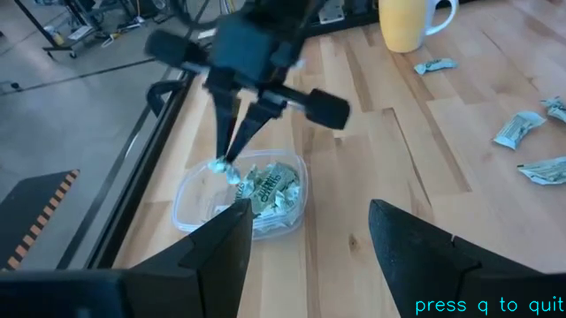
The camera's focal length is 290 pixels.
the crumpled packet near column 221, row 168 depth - 0.276 m.
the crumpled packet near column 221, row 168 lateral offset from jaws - Left: 0.072 m.
